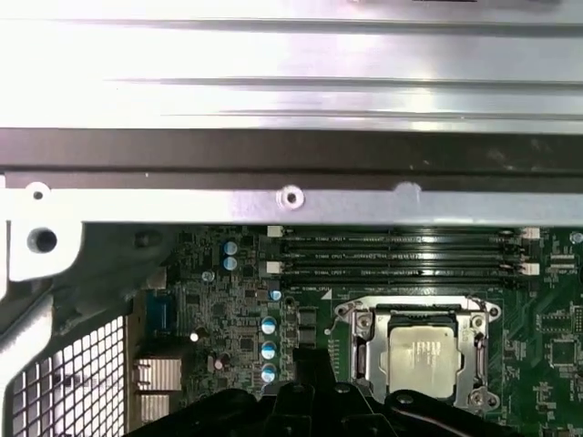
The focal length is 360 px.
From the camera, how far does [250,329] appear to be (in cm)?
22.0

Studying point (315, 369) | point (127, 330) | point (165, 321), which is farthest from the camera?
point (165, 321)

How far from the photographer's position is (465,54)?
246 mm

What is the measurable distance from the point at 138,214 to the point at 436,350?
7.88 inches

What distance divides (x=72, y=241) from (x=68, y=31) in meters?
0.236

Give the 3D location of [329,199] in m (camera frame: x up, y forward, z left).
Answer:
(0.004, 0.071, -0.008)

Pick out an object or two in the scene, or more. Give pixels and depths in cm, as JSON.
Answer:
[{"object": "cpu", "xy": [424, 360], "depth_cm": 21.3}]

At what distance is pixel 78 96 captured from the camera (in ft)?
0.789

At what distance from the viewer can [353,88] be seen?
24.7 cm

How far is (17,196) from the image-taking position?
71mm

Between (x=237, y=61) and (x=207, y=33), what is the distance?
2.7 centimetres

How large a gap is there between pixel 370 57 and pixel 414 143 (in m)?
0.203

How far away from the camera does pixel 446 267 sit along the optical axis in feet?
0.721

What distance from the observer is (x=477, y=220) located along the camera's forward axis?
0.072 metres

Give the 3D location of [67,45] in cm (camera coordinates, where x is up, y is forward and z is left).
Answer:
(11.9, 24.0, 14.9)

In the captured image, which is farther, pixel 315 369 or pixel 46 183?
pixel 315 369

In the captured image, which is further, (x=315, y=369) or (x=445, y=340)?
(x=445, y=340)

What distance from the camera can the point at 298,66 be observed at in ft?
0.802
